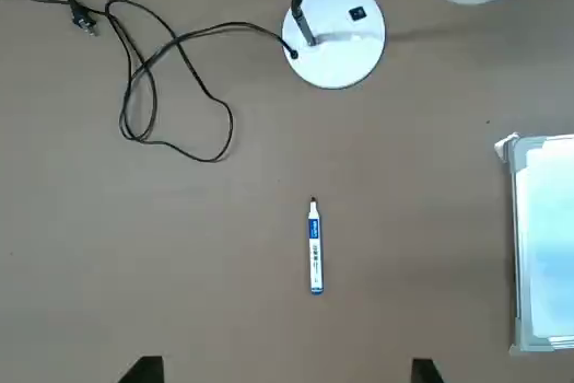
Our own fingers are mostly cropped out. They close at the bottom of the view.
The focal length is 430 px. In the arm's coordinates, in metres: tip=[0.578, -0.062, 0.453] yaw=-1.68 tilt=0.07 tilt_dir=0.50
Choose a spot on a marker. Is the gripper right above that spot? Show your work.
Marker: pixel (314, 244)
Spot straight below the gripper: (324, 240)
Error right in the picture ≈ -0.013 m
Error up in the picture ≈ -0.006 m
Picture right, in the arm's axes = (cos(yaw), sin(yaw)) = (cos(-1.68), sin(-1.68)) = (-0.109, -0.994)
Picture up, in the arm's axes = (-sin(yaw), cos(yaw)) = (0.994, -0.109)
Move = error right · picture right + error up · picture up = -0.013 · (-0.109, -0.994) + (-0.006) · (0.994, -0.109) = (-0.005, 0.014) m
Target = tip + move = (0.578, -0.062) + (-0.005, 0.014) = (0.573, -0.048) m
Length of the move = √((-0.005)² + 0.014²) = 0.015 m
Lined up (within 0.02 m)? 0.015 < 0.02, so yes
